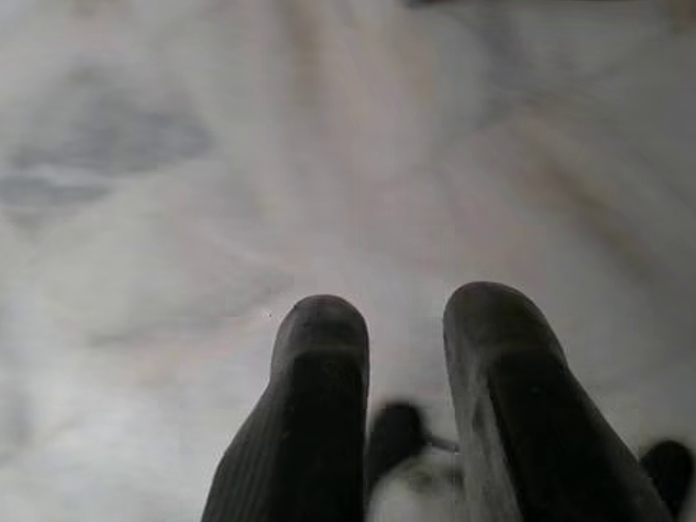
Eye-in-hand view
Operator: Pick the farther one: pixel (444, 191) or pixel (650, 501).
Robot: pixel (444, 191)
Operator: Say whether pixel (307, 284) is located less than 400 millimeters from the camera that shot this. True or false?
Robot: false
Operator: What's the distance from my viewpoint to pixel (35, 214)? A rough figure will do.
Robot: It's about 711 millimeters away.
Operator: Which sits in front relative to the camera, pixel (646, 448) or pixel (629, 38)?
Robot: Looks like pixel (646, 448).
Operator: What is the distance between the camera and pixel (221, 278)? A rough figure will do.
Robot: Estimated at 664 millimeters.
